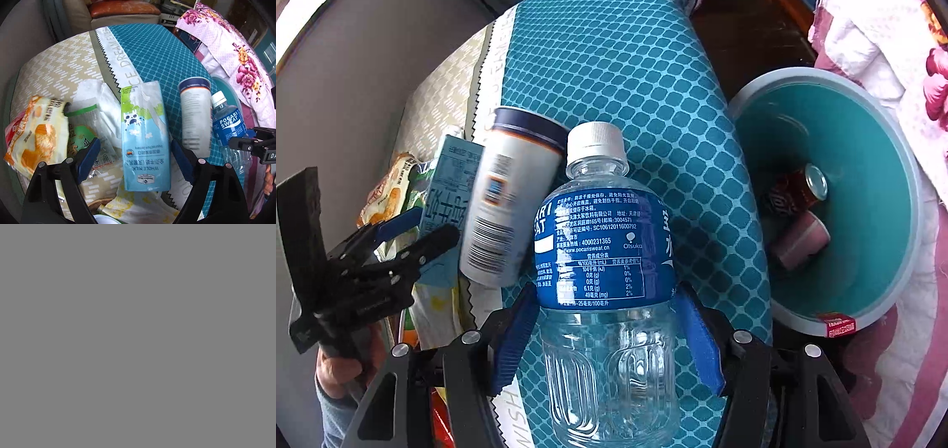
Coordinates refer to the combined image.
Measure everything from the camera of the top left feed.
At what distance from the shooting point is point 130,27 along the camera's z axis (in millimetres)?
247

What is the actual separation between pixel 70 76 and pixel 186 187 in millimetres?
280

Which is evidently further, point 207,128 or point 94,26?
point 94,26

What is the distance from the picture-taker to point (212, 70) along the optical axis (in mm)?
422

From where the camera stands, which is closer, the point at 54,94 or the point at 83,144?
the point at 83,144

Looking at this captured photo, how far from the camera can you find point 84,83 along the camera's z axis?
16.1 cm

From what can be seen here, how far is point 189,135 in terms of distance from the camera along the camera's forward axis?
0.379 feet

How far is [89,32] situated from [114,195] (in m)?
0.381

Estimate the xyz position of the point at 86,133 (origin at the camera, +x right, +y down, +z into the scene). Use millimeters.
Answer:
(-55, 24, 110)

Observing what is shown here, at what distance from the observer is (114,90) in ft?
0.546

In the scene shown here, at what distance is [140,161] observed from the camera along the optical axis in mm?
88

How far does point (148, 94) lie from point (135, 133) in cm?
4.0

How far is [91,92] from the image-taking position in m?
0.155

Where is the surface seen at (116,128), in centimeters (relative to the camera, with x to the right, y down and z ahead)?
(-2.6, 2.4, 14.4)

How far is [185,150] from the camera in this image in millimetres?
85

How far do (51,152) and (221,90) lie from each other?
20.83 inches

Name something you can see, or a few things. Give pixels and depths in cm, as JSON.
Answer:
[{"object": "milk carton", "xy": [145, 138], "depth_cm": 9.4}]
